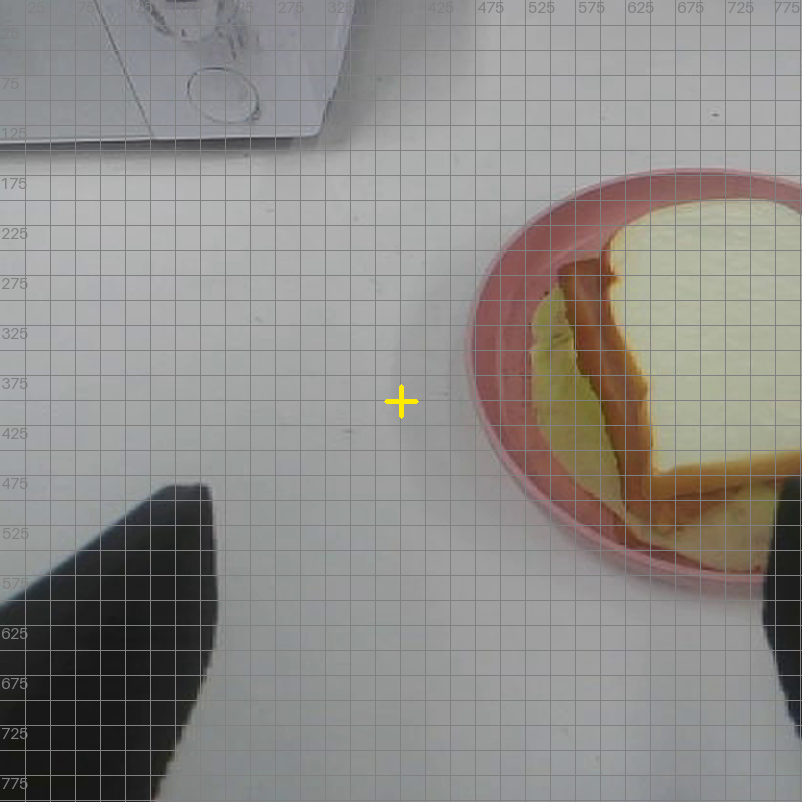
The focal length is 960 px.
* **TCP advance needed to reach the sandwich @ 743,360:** 23 cm
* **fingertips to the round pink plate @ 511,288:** 32 cm
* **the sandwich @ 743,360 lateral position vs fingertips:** right by 10 cm
